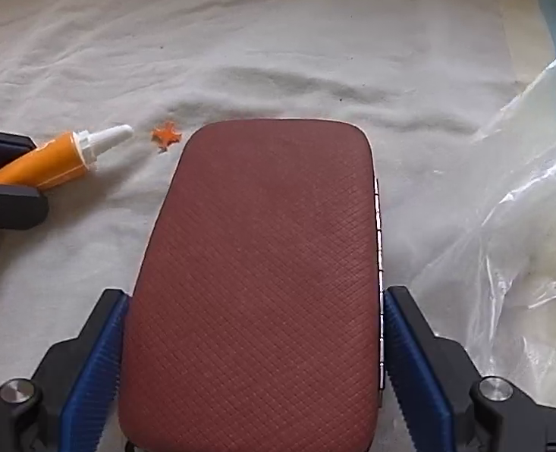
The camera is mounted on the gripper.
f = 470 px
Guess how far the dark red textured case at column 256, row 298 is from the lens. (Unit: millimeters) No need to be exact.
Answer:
110
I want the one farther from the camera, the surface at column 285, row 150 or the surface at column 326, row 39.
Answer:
surface at column 326, row 39
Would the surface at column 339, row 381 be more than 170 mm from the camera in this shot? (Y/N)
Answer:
N.
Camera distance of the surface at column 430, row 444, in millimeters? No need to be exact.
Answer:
80
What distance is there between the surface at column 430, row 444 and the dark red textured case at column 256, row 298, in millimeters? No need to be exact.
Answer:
53
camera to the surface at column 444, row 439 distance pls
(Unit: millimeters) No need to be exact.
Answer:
74
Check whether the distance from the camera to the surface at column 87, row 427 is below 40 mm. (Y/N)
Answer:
N.
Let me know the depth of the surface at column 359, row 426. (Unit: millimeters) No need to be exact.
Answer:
93
